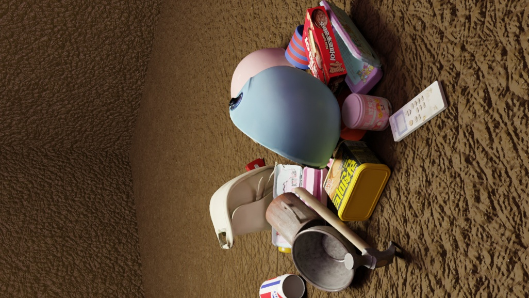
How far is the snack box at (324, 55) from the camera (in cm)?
99.7
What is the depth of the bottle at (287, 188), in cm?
117.9
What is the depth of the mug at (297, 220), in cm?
102.6
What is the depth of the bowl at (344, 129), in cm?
99.9
